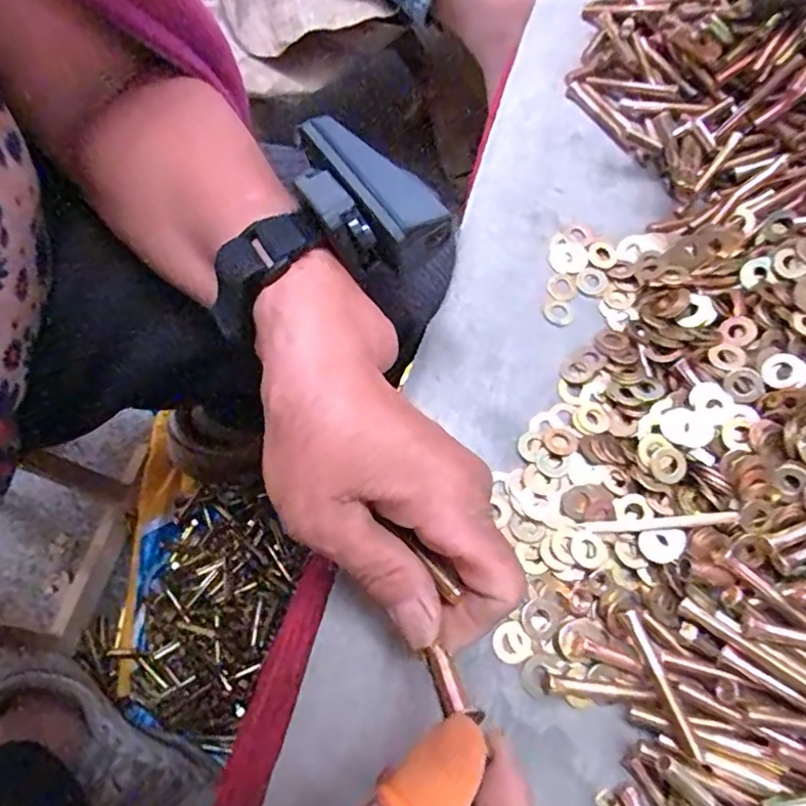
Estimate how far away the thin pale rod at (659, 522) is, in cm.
27.1
